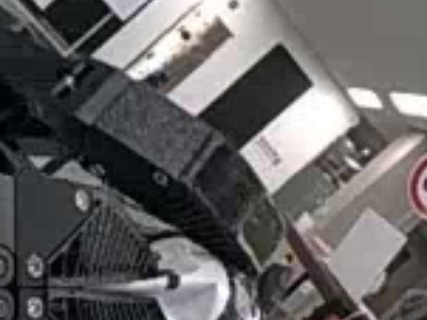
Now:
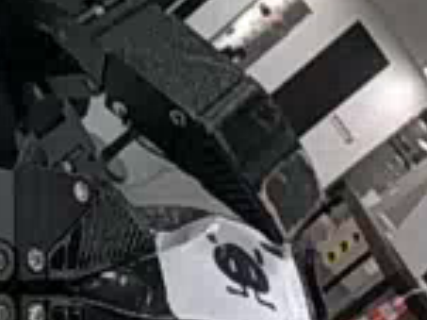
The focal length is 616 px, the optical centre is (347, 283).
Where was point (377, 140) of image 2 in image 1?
[305, 159]
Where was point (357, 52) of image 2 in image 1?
[281, 74]
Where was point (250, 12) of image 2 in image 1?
[169, 37]
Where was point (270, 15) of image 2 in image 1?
[190, 39]
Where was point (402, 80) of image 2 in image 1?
[327, 100]
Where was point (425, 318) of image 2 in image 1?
out of view
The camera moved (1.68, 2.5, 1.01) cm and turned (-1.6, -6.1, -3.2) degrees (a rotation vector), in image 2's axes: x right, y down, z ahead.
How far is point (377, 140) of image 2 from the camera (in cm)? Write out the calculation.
Match in image 1: (305, 159)
Lens distortion: small
Without the rotation = (305, 159) rotated by (1.6, 6.1, 3.2) degrees = (378, 141)
Parallax in x = 378 − 377 = 1 px, too small to triangulate
Estimated depth ≈ 711.9 cm
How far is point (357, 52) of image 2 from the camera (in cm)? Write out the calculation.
Match in image 1: (281, 74)
Lens distortion: small
Without the rotation = (281, 74) rotated by (1.6, 6.1, 3.2) degrees = (359, 54)
Parallax in x = 359 − 357 = 2 px, too small to triangulate
Estimated depth ≈ 683.9 cm
